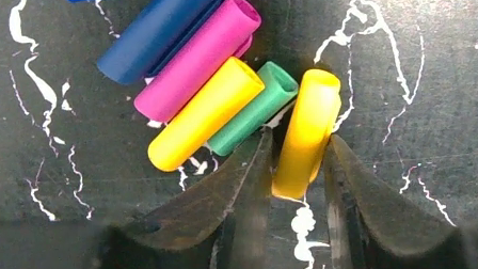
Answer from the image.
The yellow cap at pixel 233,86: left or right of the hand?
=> Left.
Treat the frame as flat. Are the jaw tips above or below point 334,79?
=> The jaw tips appear below point 334,79 in the frame.
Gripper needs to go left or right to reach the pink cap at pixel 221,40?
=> Left for the pink cap at pixel 221,40.
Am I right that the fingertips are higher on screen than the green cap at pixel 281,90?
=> No.
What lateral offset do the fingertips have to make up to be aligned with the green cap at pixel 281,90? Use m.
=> That's 0.004 m to the left.
